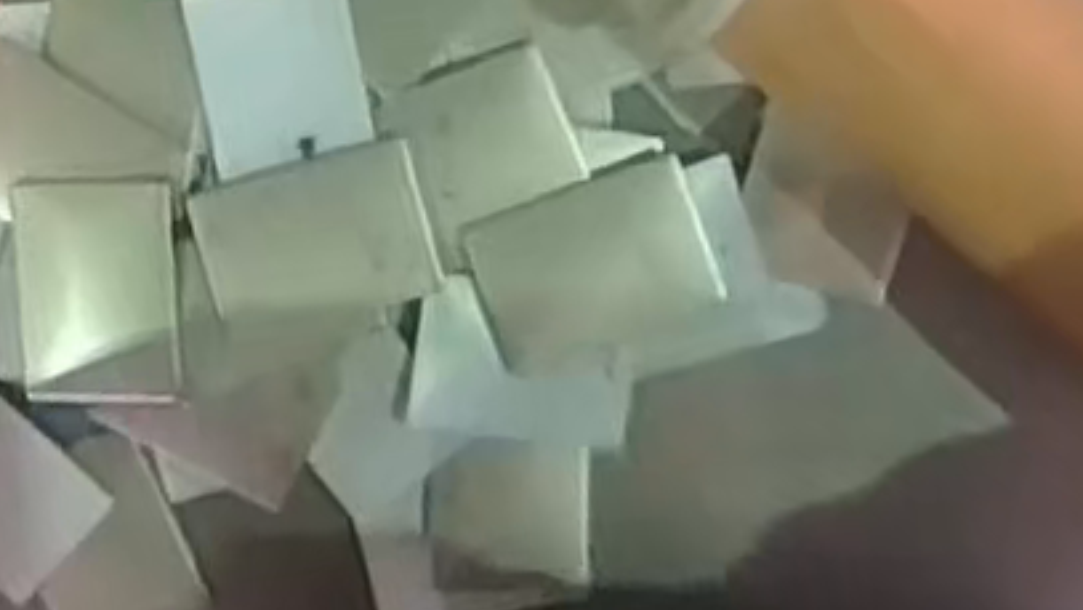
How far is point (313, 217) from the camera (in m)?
0.375
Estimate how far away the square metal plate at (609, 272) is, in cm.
37.7
